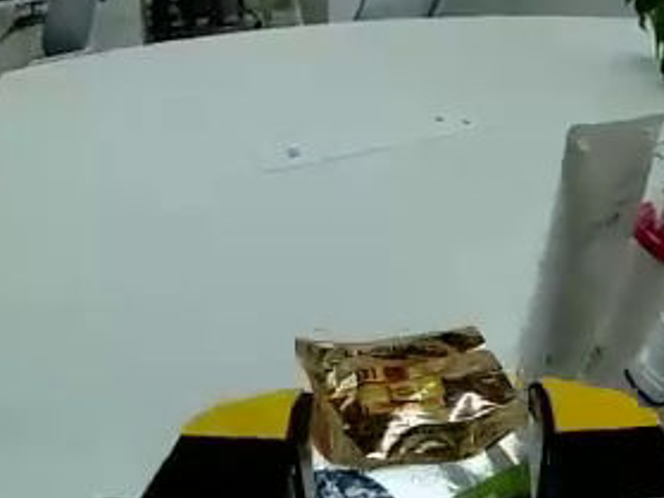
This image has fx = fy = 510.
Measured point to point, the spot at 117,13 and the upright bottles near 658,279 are 2.249 m apart.
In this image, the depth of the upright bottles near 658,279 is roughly 0.211 m.
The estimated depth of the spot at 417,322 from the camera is 0.350 m.
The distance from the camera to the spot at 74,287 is 0.379 m.
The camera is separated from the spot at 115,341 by 0.336 m.
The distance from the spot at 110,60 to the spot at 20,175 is 0.443 m.
